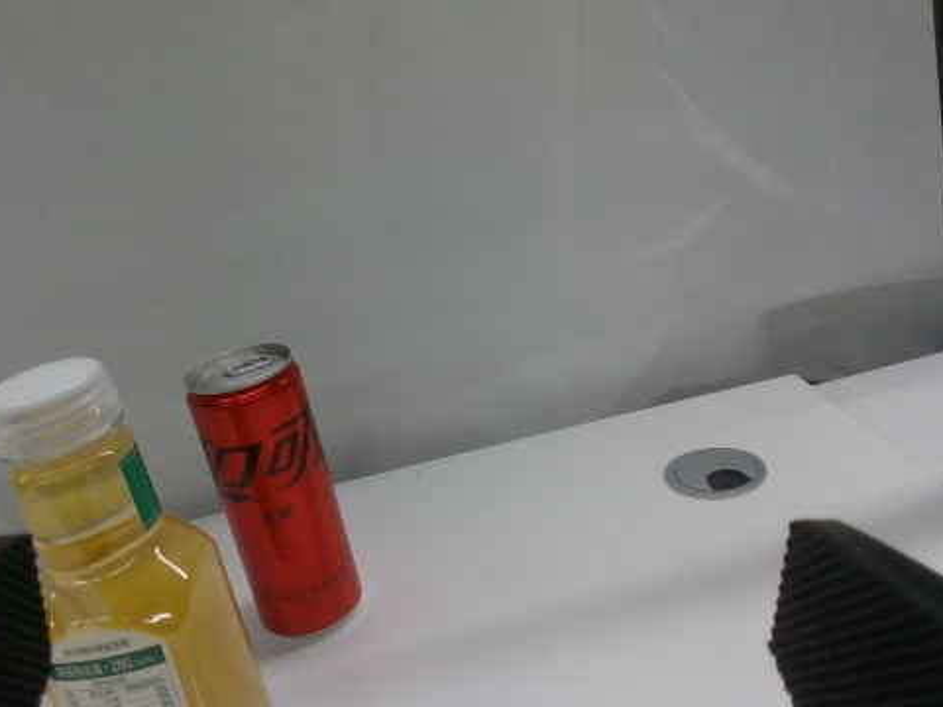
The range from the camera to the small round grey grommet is 53.0cm.
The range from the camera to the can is 42.8cm.
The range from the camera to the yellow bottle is 28.8cm.
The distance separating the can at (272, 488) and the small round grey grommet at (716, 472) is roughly 27.3cm.
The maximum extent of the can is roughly 15.0cm.
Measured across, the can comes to 5.4cm.
